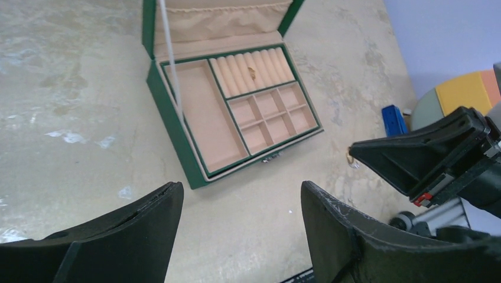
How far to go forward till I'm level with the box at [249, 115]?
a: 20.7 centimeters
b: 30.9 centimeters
a
